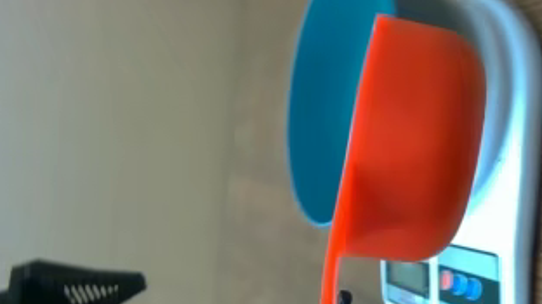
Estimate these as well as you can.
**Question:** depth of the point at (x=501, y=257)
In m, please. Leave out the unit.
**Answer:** 0.292

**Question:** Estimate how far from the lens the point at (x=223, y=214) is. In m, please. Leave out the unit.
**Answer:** 1.138

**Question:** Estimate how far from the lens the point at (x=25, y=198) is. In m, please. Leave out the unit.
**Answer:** 1.028

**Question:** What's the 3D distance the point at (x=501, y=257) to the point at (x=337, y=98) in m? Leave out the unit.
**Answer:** 0.178

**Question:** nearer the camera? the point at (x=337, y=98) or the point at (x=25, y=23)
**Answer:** point at (x=337, y=98)

